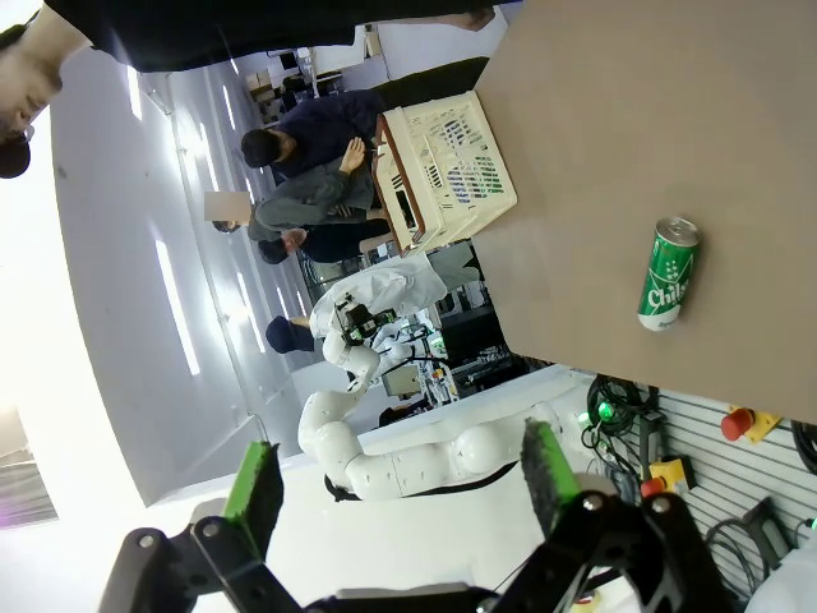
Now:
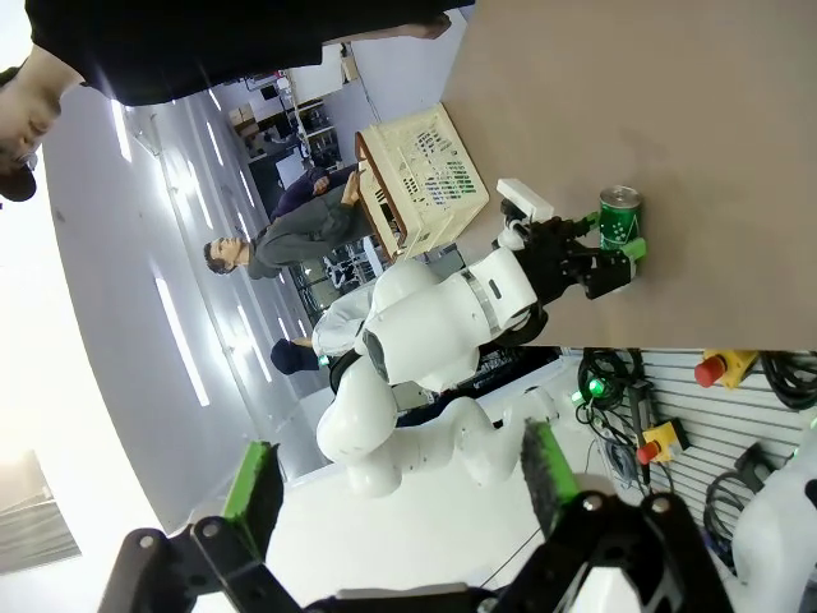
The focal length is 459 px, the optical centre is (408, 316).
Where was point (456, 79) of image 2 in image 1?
[495, 69]
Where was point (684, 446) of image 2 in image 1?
[691, 485]
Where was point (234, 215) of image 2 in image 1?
[241, 180]
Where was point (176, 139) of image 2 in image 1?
[189, 100]
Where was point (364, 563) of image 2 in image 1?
[343, 553]
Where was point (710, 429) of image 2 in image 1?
[721, 474]
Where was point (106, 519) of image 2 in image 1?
[86, 485]
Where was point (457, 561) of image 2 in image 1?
[437, 559]
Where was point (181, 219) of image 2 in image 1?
[188, 180]
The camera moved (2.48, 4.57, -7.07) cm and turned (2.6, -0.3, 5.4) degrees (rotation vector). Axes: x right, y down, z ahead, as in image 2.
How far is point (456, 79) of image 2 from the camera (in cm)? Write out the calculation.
In image 1: (495, 69)
Lens distortion: too large to triangulate
Depth by eye ≈ 83.3 cm
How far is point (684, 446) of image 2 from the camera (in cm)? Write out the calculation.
In image 1: (691, 485)
Lens distortion: too large to triangulate
Depth by eye ≈ 78.9 cm
